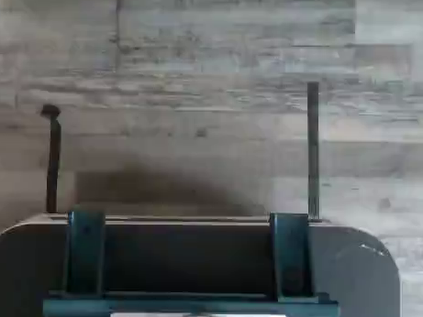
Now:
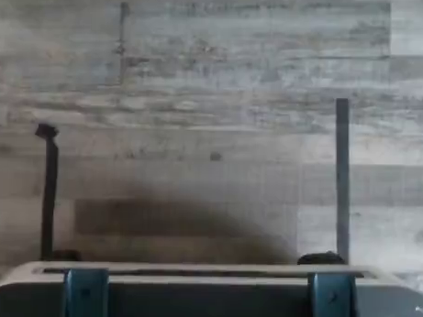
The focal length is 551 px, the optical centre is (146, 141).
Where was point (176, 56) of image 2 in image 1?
[166, 45]
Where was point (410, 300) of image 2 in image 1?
[357, 239]
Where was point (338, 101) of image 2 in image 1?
[309, 84]
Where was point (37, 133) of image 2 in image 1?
[42, 112]
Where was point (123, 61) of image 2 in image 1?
[118, 49]
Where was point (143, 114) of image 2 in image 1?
[136, 95]
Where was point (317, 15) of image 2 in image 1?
[290, 8]
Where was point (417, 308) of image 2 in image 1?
[362, 245]
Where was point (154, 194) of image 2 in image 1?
[146, 167]
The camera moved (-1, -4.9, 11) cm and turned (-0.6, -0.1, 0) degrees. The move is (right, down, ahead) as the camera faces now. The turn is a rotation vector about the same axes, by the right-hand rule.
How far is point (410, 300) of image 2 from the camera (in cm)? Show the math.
In image 1: (357, 239)
Lens distortion: small
Without the rotation = (357, 239) rotated by (0.6, 0.1, 0) degrees = (358, 233)
Disparity in y = 233 − 300 = -67 px
Pixels from centre = 233 − 141 = 92 px
Depth = (focal length × move down − pixels from centre × move ahead) ÷ disparity = (551 × (-4.9) − 92 × 11) ÷ (-67) = (-2699.9 − 1012) ÷ (-67) = -3711.9 ÷ (-67) = 55.4 cm
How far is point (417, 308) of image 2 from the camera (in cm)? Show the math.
In image 1: (362, 245)
Lens distortion: small
Without the rotation = (362, 245) rotated by (0.6, 0.1, 0) degrees = (363, 239)
Disparity in y = 239 − 308 = -69 px
Pixels from centre = 239 − 141 = 98 px
Depth = (focal length × move down − pixels from centre × move ahead) ÷ disparity = (551 × (-4.9) − 98 × 11) ÷ (-69) = (-2699.9 − 1078) ÷ (-69) = -3777.9 ÷ (-69) = 54.8 cm
